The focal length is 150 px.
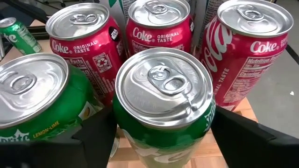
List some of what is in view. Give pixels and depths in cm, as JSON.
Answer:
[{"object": "red cans", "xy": [84, 46], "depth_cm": 12.2}, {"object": "green can", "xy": [163, 107], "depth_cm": 7.6}]

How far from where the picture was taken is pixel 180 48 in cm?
13.3

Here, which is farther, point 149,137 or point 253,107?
point 253,107

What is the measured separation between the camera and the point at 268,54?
11.2cm

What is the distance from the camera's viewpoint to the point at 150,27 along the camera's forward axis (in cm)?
12.2

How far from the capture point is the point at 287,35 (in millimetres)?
113

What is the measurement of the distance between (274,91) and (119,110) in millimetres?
1677

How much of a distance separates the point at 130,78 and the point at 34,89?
0.056 metres

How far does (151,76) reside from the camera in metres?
0.086

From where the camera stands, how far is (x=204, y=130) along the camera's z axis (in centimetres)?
8.3

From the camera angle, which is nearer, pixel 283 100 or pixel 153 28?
pixel 153 28

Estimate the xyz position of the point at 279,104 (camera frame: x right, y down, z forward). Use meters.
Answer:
(1.070, 0.171, 1.266)

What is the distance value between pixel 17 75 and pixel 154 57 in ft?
0.287

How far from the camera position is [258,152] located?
0.063 m

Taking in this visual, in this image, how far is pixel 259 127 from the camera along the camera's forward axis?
70mm

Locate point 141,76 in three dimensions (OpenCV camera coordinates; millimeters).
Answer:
(-6, -4, 88)

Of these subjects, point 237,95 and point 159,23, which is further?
point 237,95

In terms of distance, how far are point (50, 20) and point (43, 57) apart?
0.155ft
